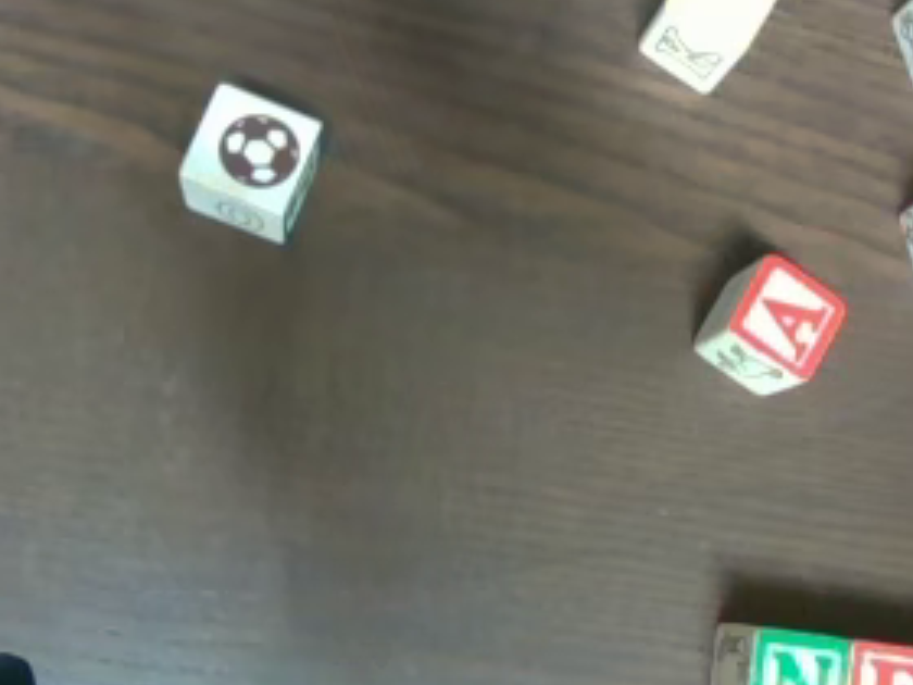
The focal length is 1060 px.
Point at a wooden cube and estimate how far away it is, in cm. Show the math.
Pixel: (249, 167)
Opposite edges: (195, 141), (307, 185)
Span in pixels = √((307 − 195)² + (185 − 141)²) = 120 px
Actual span ≈ 3.2 cm
Depth = focal length × actual span / span in pixels = 1060 × 3.2 / 120 = 28.3 cm
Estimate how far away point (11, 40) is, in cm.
31.1
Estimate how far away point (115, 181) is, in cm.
31.0
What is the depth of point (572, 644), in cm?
31.4
